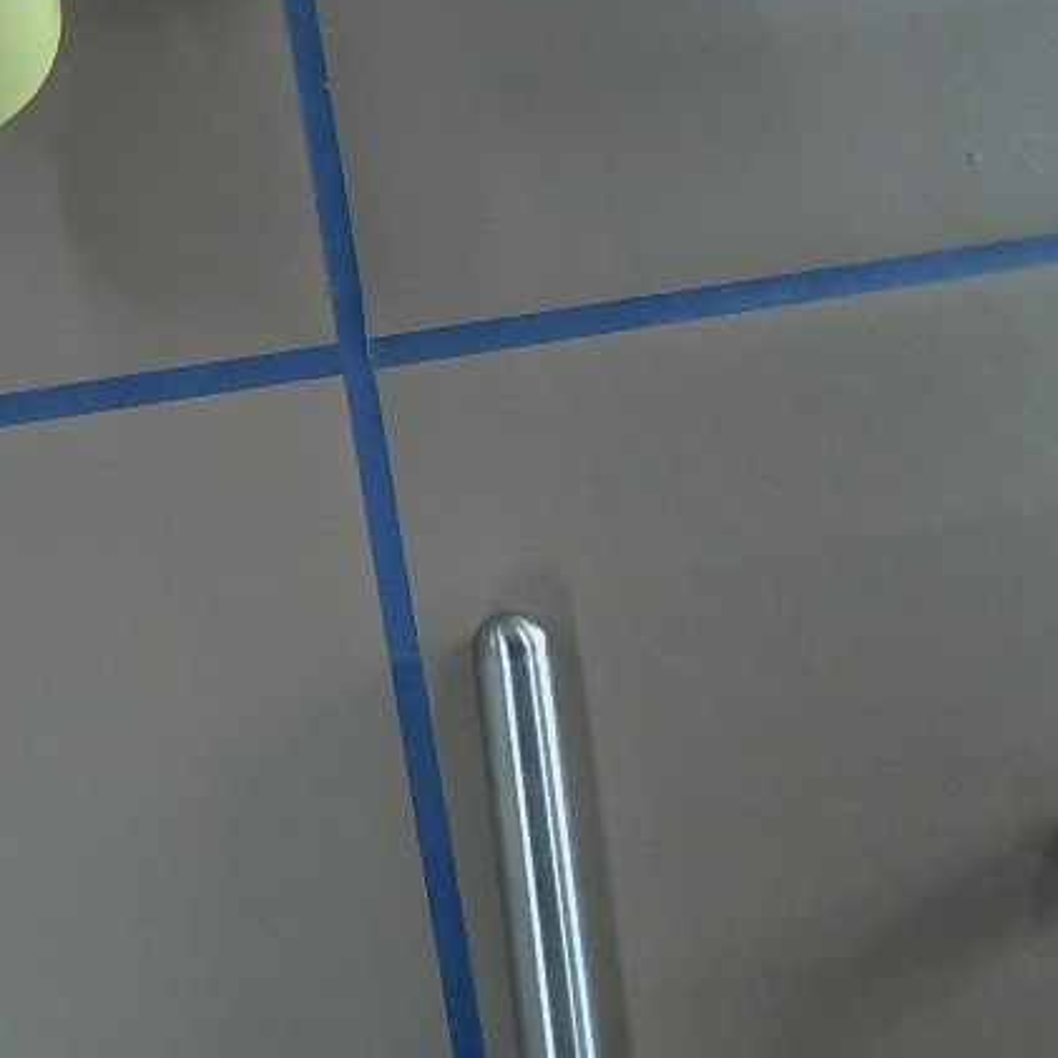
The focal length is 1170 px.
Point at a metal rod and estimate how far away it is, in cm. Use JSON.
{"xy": [544, 913], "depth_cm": 34.5}
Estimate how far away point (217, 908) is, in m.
0.348
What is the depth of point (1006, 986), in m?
0.364
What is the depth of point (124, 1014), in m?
0.345
